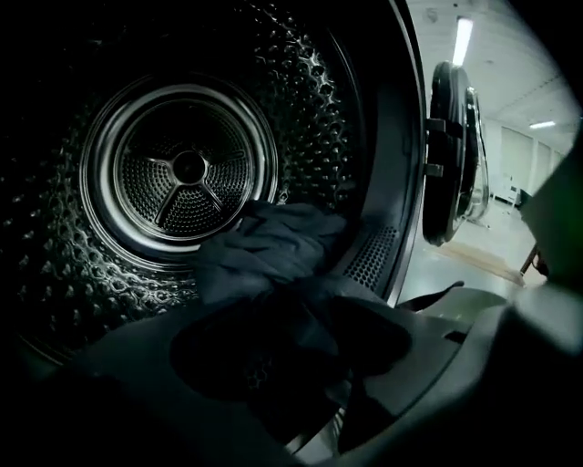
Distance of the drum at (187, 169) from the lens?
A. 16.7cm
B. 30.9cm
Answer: B. 30.9cm
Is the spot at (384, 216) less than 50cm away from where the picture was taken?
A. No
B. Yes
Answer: B. Yes
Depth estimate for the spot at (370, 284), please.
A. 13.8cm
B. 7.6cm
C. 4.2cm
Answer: A. 13.8cm
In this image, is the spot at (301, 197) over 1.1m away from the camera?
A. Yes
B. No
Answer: B. No
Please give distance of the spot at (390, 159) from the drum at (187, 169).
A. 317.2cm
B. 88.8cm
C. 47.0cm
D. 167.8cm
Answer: C. 47.0cm
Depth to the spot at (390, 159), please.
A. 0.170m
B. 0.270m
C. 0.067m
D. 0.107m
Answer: A. 0.170m
